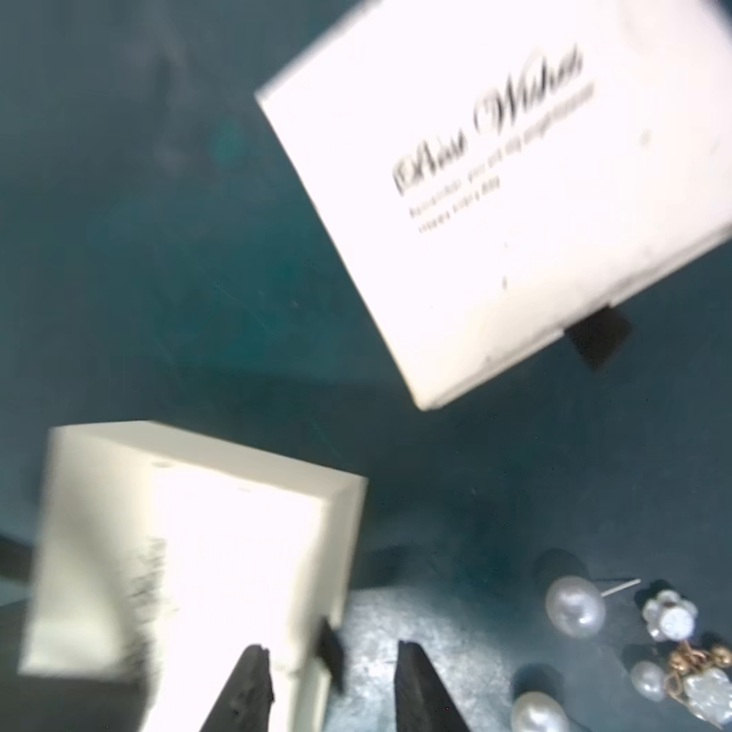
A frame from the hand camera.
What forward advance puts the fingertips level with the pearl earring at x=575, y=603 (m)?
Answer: I'd say 0.023 m.
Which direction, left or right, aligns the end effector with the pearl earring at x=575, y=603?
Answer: For the pearl earring at x=575, y=603, it's right.
